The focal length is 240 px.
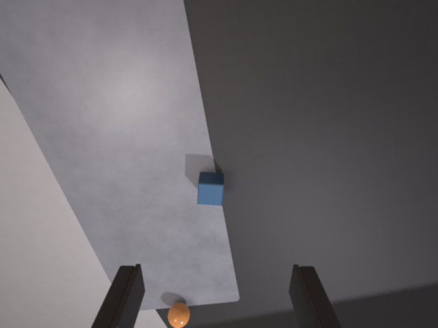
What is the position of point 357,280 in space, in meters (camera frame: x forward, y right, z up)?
(0.460, 0.269, -0.227)

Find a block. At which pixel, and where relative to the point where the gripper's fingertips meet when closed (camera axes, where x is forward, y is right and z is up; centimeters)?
(210,189), offset (21.2, -1.1, 2.1)

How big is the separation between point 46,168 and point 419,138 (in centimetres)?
167.3

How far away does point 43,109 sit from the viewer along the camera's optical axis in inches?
12.50

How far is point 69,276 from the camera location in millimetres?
1788

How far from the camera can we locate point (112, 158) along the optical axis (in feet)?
1.143

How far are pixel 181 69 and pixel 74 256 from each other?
1.884m

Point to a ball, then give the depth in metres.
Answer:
(179, 315), 0.455 metres

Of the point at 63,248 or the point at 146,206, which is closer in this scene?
the point at 146,206

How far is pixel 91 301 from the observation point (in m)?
1.911

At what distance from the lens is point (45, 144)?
339 mm

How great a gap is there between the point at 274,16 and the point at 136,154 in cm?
25.3

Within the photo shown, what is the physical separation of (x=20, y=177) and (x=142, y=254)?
1445 mm

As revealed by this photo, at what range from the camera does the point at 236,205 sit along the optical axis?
0.385 meters

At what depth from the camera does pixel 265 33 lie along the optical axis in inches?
10.96

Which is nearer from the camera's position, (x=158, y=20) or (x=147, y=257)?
(x=158, y=20)

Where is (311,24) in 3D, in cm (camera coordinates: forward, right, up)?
(27.4, 10.8, 16.2)

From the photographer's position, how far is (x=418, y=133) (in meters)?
0.331

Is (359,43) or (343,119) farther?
(343,119)
